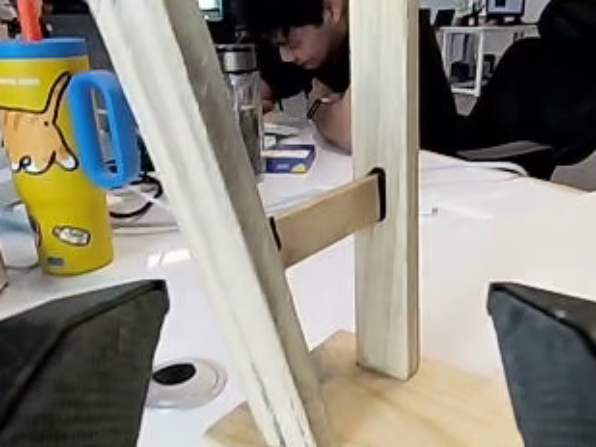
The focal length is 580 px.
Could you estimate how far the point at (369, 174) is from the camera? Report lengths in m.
The point at (369, 174) sits about 0.285 meters away.

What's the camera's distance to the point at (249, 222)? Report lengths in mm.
Its depth is about 213 millimeters.

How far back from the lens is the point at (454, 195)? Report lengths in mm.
Close to 751 millimeters.

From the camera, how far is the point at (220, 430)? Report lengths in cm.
Roughly 29.5 centimeters from the viewpoint.

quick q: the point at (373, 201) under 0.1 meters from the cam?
no

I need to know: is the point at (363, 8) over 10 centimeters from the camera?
yes

